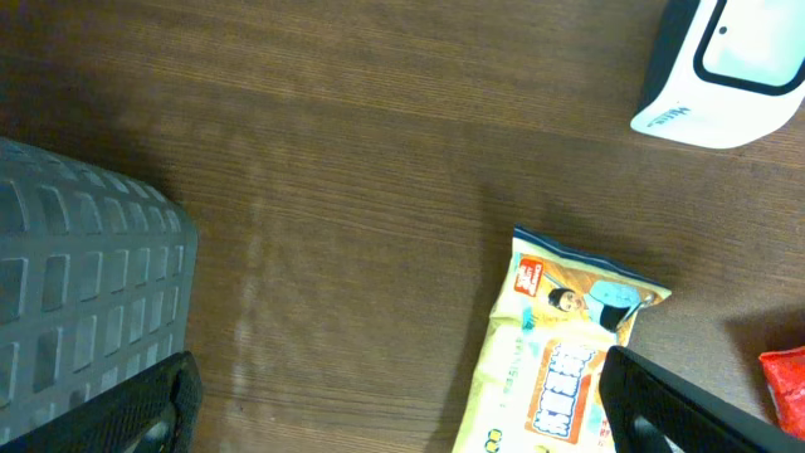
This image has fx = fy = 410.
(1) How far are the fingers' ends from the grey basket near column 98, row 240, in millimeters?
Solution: about 195 mm
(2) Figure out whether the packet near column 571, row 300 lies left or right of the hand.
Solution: right
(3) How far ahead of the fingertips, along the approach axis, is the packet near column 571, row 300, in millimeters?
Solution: about 183 mm
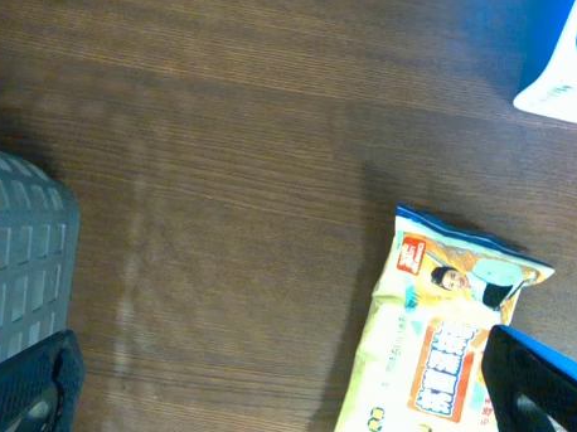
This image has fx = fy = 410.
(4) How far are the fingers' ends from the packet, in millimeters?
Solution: about 250 mm
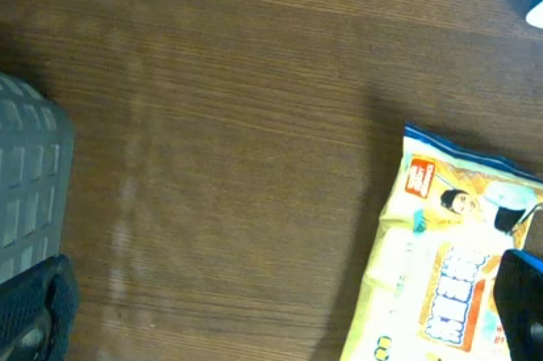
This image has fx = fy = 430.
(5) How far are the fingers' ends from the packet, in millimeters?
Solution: about 250 mm
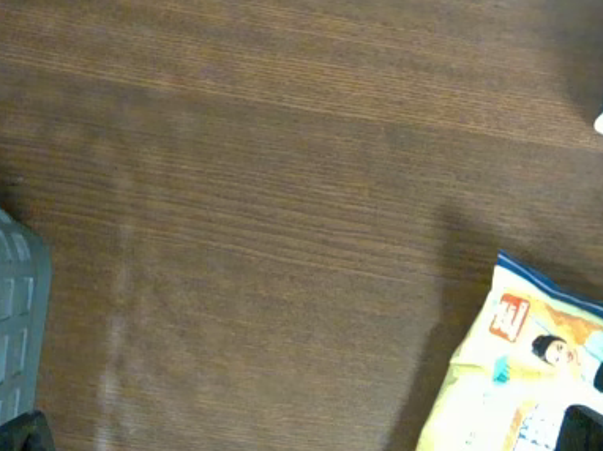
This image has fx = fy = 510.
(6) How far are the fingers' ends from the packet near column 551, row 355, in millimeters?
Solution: about 251 mm
